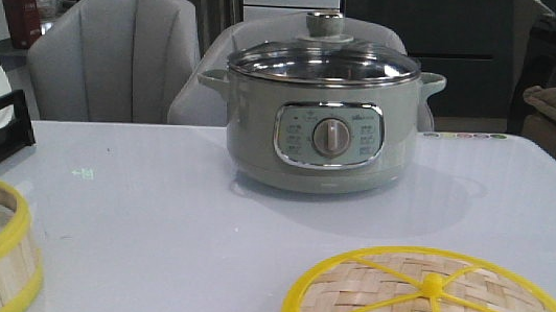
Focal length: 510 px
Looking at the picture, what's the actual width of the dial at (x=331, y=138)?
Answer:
4.1 cm
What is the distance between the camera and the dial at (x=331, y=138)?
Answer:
55.1 cm
